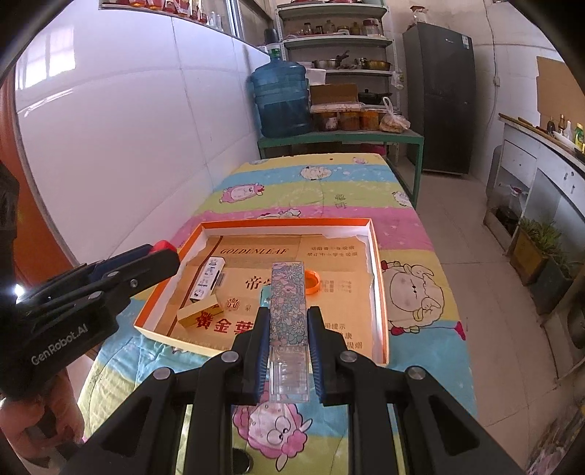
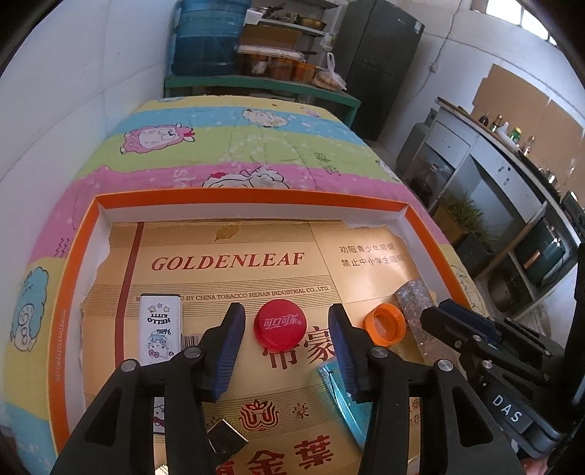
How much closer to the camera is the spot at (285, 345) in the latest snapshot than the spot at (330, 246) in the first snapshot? 0.218 meters.
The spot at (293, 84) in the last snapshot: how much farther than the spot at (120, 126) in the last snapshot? 0.422 meters.
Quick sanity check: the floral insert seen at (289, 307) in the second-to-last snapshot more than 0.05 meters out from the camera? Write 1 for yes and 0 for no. 1
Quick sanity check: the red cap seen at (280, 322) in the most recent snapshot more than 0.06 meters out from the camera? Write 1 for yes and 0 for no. 1
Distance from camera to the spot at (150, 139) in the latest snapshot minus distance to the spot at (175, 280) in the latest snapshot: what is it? 0.116 meters.
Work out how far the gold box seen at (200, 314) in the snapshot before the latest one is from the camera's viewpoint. 0.261 meters.
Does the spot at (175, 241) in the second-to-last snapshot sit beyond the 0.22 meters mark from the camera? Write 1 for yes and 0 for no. 1
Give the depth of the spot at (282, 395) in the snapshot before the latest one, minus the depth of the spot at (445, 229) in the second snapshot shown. -0.968 meters.
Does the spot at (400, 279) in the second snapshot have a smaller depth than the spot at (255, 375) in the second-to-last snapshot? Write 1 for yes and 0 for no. 0
